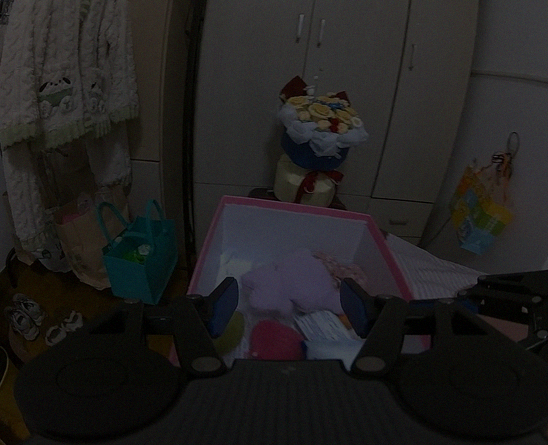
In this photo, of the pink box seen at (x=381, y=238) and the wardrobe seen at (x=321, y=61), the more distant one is the wardrobe.
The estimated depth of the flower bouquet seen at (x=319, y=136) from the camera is 26.3 inches.
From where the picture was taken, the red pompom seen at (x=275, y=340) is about 10.1 inches away.
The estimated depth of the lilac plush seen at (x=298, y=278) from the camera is 11.5 inches.
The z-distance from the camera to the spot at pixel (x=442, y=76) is 32.6 inches.
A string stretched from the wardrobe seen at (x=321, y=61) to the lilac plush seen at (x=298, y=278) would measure 31.4 inches.
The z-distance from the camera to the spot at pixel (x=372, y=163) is 39.9 inches.
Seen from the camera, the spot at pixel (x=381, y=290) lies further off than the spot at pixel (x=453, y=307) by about 8.5 inches.
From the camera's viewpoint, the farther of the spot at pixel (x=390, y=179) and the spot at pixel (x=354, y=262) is the spot at pixel (x=390, y=179).
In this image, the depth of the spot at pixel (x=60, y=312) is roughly 34.2 inches.
